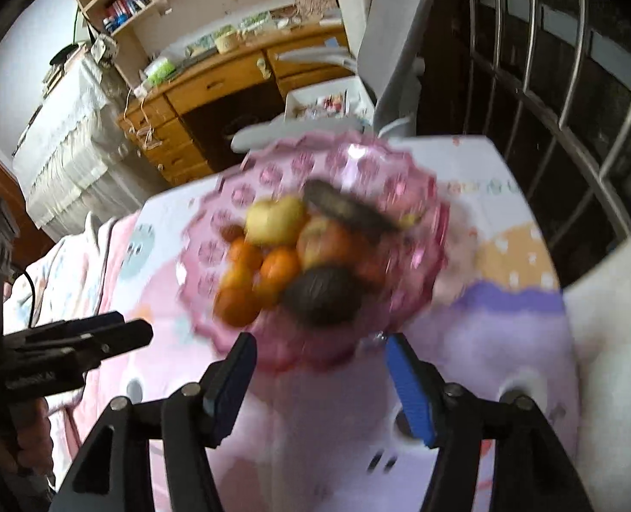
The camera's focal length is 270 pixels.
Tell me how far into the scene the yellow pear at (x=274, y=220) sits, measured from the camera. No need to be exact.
About 26 cm.
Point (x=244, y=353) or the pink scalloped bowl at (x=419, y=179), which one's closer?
Point (x=244, y=353).
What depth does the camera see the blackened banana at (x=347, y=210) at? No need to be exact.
About 21 cm.
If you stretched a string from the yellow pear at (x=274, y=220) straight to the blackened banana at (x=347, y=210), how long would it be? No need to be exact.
About 8 cm.
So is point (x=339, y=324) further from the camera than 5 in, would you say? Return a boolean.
True
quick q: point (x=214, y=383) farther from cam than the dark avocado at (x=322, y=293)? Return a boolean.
False
